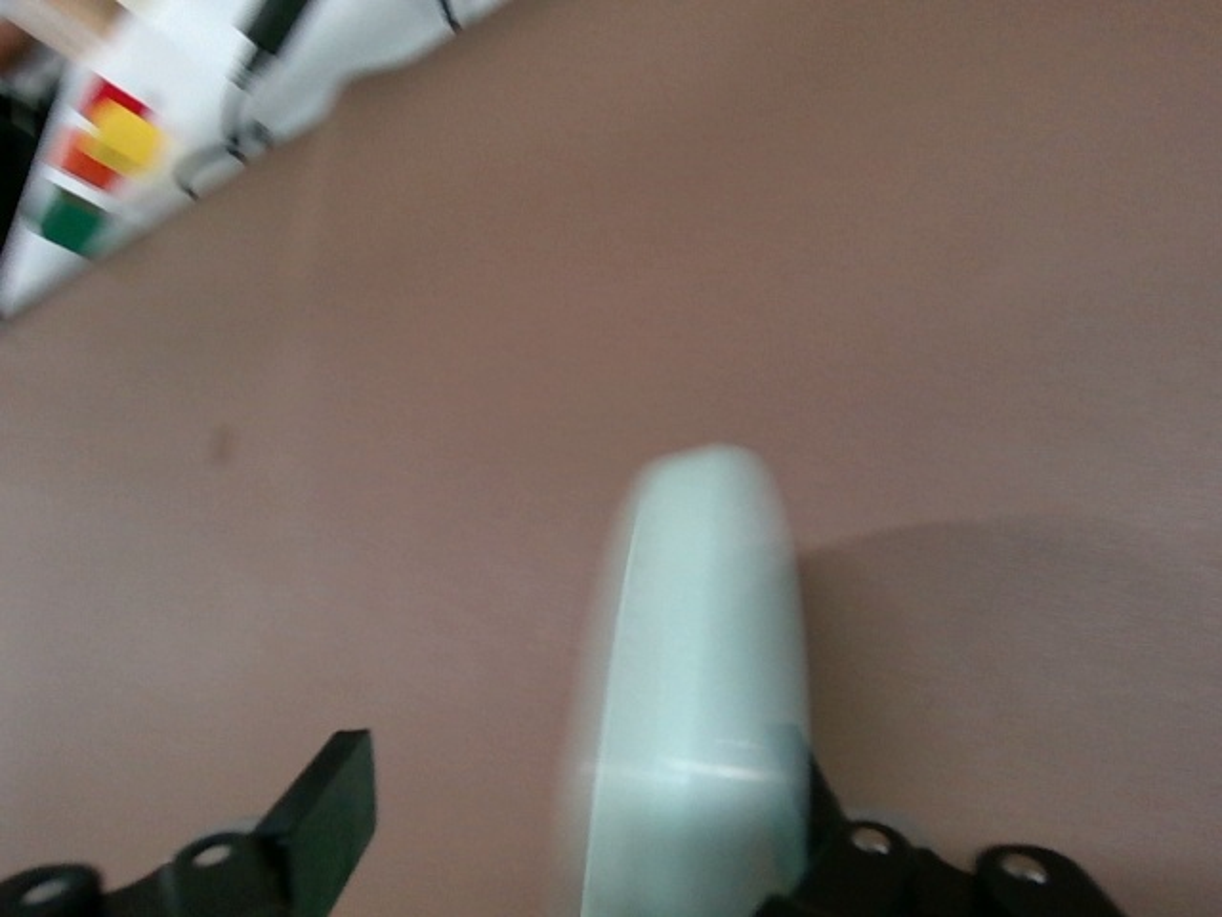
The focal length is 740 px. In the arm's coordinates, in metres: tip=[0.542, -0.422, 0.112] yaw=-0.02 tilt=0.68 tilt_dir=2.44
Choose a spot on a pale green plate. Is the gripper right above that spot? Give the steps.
Pale green plate: pixel (695, 652)
Where the gripper would land: (742, 732)
Error right in the picture ≈ -0.017 m
Error up in the picture ≈ 0.027 m
Picture right, in the arm's axes = (cos(yaw), sin(yaw)) = (cos(-0.02), sin(-0.02)) = (1.000, -0.020)
Picture up, in the arm's axes = (-sin(yaw), cos(yaw)) = (0.020, 1.000)
Move = error right × picture right + error up × picture up = -0.017 × (1.000, -0.020) + 0.027 × (0.020, 1.000) = (-0.016, 0.027) m
Goal = tip + move = (0.542, -0.422) + (-0.016, 0.027) = (0.526, -0.395) m
Length of the move = √((-0.016)² + 0.027²) = 0.031 m
Lined up (within 0.02 m)? 0.031 ≥ 0.02, so no
